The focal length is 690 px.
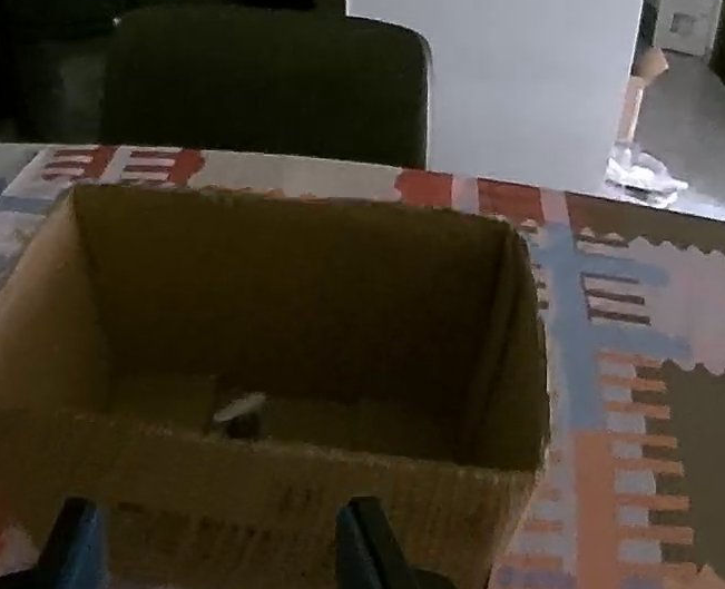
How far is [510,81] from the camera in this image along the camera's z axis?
1383 millimetres

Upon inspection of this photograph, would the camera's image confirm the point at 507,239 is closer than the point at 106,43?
Yes

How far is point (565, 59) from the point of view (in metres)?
1.337

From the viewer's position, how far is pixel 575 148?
1.470m

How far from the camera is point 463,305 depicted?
1.187 feet

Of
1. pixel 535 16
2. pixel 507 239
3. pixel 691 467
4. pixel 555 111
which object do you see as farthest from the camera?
pixel 555 111

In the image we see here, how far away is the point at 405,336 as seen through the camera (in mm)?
381

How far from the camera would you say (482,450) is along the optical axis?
35.0 cm

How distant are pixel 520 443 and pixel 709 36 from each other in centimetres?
362.0

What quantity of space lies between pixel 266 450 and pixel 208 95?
0.572 m

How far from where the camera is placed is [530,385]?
267mm

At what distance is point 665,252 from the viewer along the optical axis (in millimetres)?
591

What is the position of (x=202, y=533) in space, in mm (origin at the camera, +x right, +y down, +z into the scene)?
(-66, 102, 274)

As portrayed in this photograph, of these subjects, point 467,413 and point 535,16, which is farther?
point 535,16

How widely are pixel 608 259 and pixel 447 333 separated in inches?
10.43

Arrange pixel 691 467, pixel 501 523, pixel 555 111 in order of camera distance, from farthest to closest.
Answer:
pixel 555 111 > pixel 691 467 > pixel 501 523

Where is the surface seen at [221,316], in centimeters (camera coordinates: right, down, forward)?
(-8.0, 1.3, 38.5)

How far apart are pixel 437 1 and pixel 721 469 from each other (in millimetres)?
1119

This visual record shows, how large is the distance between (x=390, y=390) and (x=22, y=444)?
0.731 feet

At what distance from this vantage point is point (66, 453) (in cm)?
24.3

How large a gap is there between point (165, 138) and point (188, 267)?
0.416 metres

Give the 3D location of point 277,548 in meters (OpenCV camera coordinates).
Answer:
(-0.033, 0.106, 0.272)

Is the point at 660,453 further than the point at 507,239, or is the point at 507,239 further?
the point at 660,453
